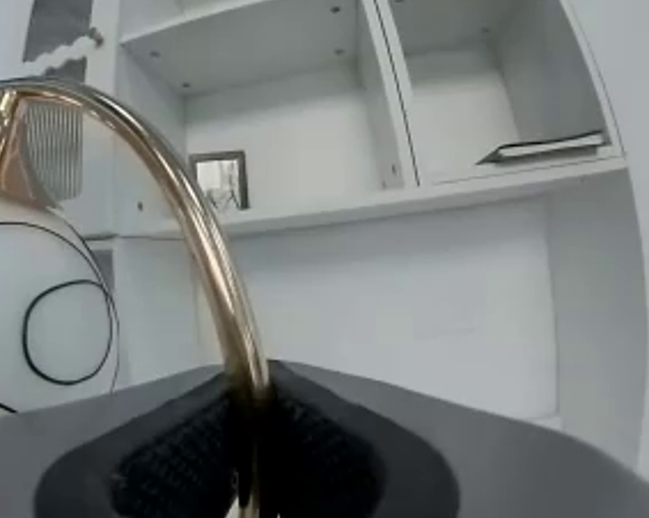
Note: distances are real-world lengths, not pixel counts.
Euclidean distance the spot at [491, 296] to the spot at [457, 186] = 32.5 cm
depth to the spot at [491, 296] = 63.8 cm
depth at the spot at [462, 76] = 61.8 cm
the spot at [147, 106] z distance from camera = 51.7 cm
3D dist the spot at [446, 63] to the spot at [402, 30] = 13.3 cm
